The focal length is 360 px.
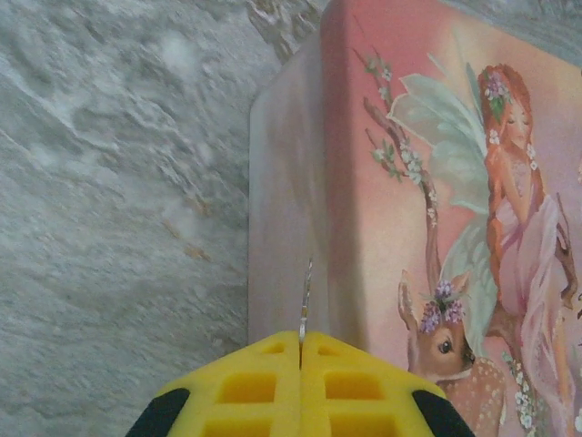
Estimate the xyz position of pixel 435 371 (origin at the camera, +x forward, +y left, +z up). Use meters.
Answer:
(0.091, -0.036, -0.039)

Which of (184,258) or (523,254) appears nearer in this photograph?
(523,254)

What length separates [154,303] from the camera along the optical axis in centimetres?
14.6

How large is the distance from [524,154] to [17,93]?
18.5cm

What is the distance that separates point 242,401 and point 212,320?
88mm

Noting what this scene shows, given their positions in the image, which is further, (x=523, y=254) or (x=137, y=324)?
(x=137, y=324)

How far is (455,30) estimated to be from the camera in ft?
0.377

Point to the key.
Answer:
[306, 291]

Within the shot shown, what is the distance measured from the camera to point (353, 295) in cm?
8.7

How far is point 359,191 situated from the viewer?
89 millimetres

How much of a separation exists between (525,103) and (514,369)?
0.090 metres

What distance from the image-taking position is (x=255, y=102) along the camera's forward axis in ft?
0.547

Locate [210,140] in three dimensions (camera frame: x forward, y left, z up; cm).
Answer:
(16.5, 3.9, 3.6)

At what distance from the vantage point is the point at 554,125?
132mm

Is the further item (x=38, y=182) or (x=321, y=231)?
(x=38, y=182)

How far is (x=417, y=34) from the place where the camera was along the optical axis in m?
0.107

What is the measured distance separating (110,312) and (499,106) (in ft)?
0.528

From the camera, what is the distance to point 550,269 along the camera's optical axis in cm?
12.0
